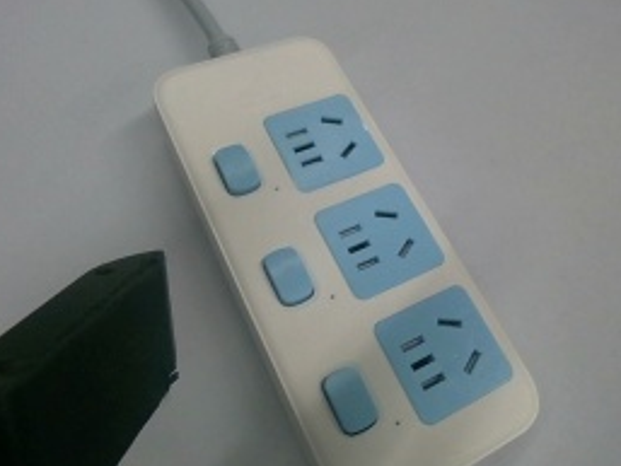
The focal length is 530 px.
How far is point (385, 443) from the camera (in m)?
0.151
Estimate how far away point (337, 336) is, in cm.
16.2
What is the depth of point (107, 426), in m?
0.073
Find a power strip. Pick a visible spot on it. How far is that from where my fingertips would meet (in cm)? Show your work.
Where the fingertips would meet: pixel (409, 271), depth: about 11.4 cm
Power strip: pixel (346, 274), depth: about 17.1 cm
Forward = object depth - fingertip depth = 17.1 - 11.4 = 5.7 cm
Right of the fingertips: about -1.6 cm
Down from the fingertips: about 0.5 cm
Straight-line distance = sqrt(forward^2 + right^2 + down^2) = sqrt(5.7^2 + (-1.6)^2 + 0.5^2) = 5.9 cm
